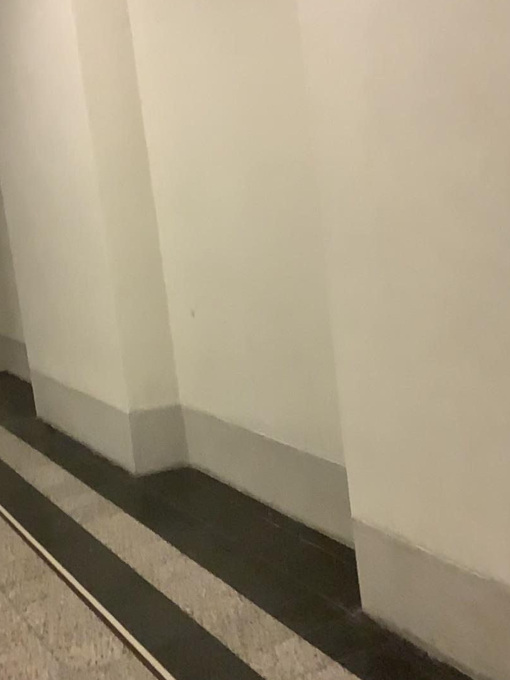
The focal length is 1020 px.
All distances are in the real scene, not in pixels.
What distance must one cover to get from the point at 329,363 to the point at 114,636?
1.13 m

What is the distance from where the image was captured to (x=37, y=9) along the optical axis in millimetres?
4629

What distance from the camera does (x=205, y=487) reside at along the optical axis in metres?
4.47

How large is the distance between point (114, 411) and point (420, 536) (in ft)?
7.39

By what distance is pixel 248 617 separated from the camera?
316 centimetres

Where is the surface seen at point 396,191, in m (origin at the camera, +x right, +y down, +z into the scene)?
(0.36, -0.37, 2.60)

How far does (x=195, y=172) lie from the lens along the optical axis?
4168 millimetres

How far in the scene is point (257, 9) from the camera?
3.49m

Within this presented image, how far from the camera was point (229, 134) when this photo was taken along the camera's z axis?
12.6 feet

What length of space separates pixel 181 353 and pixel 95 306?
48 cm

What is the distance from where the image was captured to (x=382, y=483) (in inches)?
115

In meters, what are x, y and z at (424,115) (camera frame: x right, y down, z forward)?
(0.40, -0.53, 2.44)

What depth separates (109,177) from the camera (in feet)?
14.9

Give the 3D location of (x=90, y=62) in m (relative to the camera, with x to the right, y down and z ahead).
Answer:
(-0.73, -1.23, 4.47)

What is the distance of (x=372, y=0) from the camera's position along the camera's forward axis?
8.27 ft
